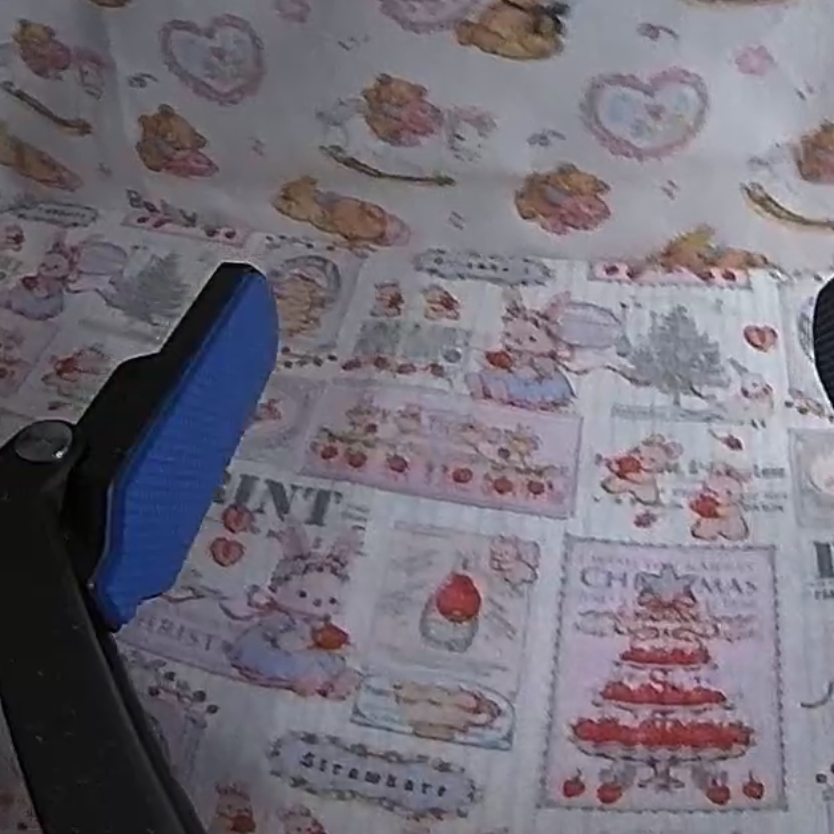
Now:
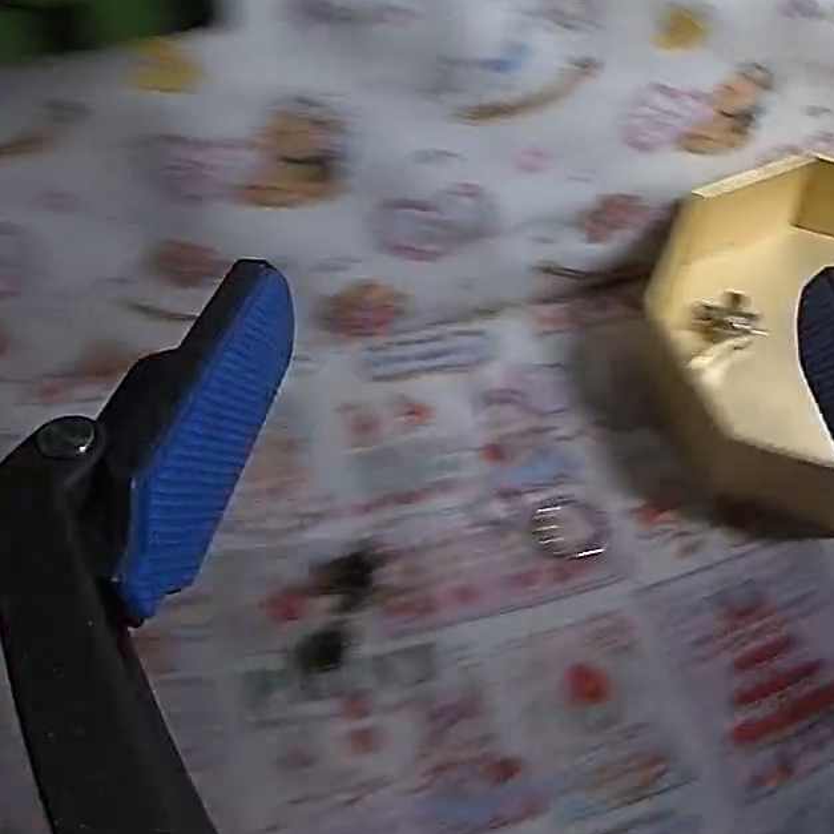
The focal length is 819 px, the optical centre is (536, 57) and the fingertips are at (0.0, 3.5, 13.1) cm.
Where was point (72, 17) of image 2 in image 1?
out of view
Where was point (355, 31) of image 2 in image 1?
out of view
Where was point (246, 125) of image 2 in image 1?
out of view
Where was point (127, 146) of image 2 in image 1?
out of view
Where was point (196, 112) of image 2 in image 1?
out of view
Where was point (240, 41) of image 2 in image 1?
out of view
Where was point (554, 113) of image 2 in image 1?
out of view
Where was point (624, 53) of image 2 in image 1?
out of view
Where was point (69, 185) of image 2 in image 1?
[773, 46]
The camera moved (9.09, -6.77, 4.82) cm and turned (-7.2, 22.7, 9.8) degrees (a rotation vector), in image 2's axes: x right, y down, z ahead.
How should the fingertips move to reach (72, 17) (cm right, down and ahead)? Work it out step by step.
Same point in image 1: out of view, so can't triangulate
Depth ≈ 13.3 cm
Right of the camera ≈ -8.5 cm
Down from the camera ≈ -0.7 cm
Offset = (right, down, depth) - fingertips = (-8.5, -0.7, 13.3) - (0.0, 3.5, 13.1) = (-8.5, -4.2, 0.2) cm
Between the fingers? no
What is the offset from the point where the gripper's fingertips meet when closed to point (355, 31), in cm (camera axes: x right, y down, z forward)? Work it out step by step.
Same point in image 1: out of view, so can't triangulate
Depth ≈ 18.3 cm
Right of the camera = (x - centre x) * depth / focal length = (355 - 536) * 18.3 / 819 = -4.0 cm
Down from the camera = (y - centre y) * depth / focal length = (31 - 57) * 18.3 / 819 = -0.6 cm
Offset = (right, down, depth) - fingertips = (-4.0, -0.6, 18.3) - (0.0, 3.5, 13.1) = (-4.0, -4.1, 5.2) cm
Between the fingers? no
